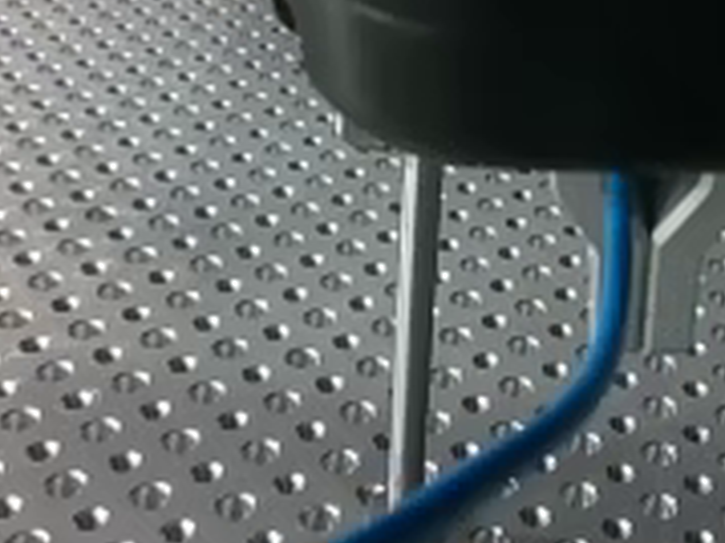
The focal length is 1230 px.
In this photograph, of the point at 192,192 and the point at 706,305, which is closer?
the point at 706,305

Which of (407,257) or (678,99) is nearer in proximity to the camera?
(678,99)

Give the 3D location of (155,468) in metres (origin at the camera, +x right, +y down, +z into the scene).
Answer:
(-0.049, 0.047, 0.309)

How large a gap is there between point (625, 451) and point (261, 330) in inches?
4.33

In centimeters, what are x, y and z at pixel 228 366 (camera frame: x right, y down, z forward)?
(-3.6, 2.6, 34.4)

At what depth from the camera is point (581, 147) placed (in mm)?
95

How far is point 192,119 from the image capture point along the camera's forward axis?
0.471 metres

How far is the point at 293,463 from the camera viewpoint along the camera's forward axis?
0.310m

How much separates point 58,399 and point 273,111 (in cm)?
18.3

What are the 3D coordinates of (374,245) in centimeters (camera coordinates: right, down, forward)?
(0.4, -0.8, 39.9)

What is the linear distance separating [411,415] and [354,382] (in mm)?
70

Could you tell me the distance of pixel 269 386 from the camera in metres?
0.336

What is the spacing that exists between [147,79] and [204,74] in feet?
0.071

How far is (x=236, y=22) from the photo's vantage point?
0.555 meters

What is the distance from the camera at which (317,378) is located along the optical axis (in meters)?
0.340

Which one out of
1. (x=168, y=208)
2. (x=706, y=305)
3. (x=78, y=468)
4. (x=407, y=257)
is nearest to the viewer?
(x=407, y=257)

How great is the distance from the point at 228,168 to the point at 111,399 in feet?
0.424

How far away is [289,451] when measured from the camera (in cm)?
31.4

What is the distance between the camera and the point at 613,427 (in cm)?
32.7

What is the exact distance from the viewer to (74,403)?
33.4 cm

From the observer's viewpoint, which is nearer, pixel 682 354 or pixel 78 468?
pixel 78 468

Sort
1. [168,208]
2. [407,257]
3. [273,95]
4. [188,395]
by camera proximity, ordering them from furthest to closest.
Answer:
[273,95], [168,208], [188,395], [407,257]

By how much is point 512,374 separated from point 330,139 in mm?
153
